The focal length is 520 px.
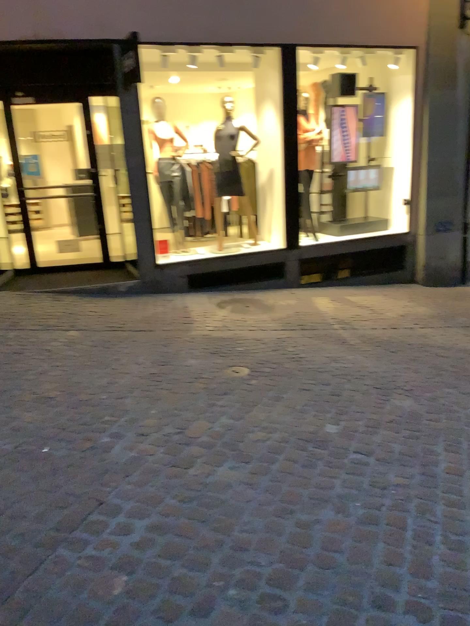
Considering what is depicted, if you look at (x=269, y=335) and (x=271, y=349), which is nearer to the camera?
(x=271, y=349)

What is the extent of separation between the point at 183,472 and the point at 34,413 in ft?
3.58

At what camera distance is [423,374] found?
147 inches

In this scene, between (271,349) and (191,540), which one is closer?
(191,540)

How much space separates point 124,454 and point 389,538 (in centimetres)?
125

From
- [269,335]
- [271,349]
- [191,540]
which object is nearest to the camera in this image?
[191,540]

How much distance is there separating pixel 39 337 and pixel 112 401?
1.63 metres

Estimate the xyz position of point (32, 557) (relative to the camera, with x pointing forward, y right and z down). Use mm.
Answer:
(1818, -708, 882)

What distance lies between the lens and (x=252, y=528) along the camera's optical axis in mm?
1972

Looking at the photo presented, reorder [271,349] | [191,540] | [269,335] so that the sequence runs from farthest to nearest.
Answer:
1. [269,335]
2. [271,349]
3. [191,540]

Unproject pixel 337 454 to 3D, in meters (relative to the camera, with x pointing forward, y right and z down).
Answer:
(2.55, 0.51, 0.73)

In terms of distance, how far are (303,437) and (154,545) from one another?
3.56ft

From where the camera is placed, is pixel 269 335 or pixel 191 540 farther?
pixel 269 335

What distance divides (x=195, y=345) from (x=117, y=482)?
7.08ft

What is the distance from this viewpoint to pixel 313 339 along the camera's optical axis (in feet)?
15.2

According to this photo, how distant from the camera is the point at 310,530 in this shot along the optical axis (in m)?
1.97

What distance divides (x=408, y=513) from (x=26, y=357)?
2.98m

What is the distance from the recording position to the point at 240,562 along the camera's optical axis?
1.79m

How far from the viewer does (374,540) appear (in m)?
1.92

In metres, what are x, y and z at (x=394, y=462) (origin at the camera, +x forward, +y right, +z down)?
(2.48, 0.77, 0.75)

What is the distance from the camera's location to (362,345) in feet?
14.9

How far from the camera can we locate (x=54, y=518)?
202 centimetres

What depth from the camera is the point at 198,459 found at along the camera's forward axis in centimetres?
247
